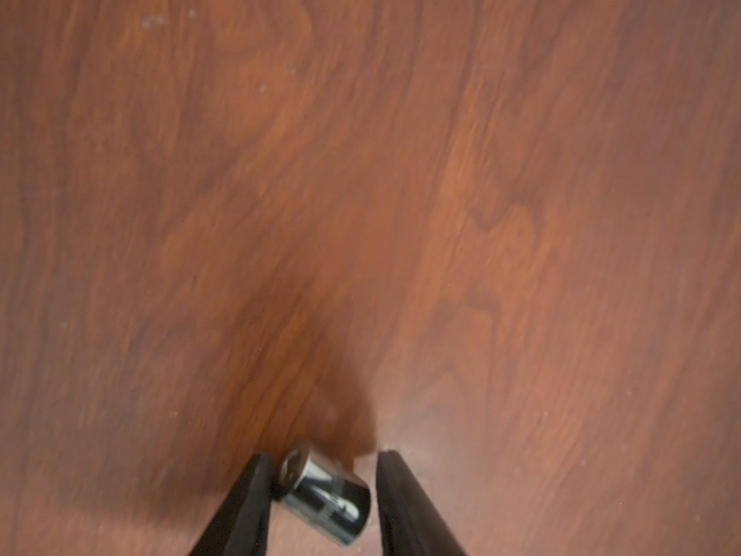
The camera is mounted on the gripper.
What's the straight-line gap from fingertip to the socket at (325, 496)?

It's 0.5in.

